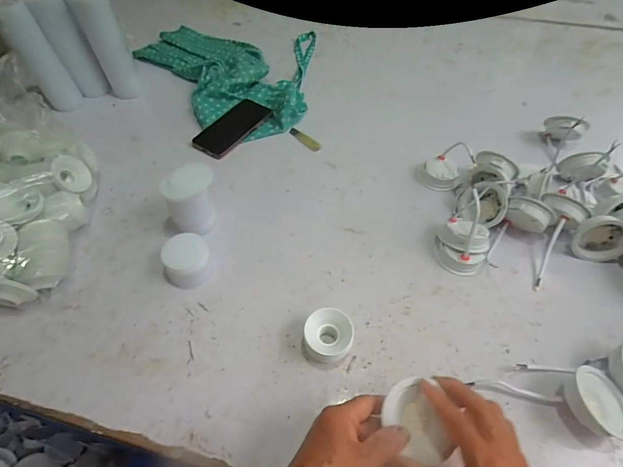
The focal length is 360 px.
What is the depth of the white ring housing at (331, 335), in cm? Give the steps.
Edges: (328, 307), (328, 363)
Physical size across the view: about 6.8 cm
Apparent size = 363 - 307 = 56 px
Depth = focal length * physical size / apparent size = 360 * 6.8 / 56 = 43.7 cm
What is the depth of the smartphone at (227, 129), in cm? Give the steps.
Edges: (202, 152), (261, 104)
Physical size across the view: about 14.9 cm
Apparent size = sqrt((261 - 202)^2 + (152 - 104)^2) = 76 px
Depth = focal length * physical size / apparent size = 360 * 14.9 / 76 = 70.6 cm
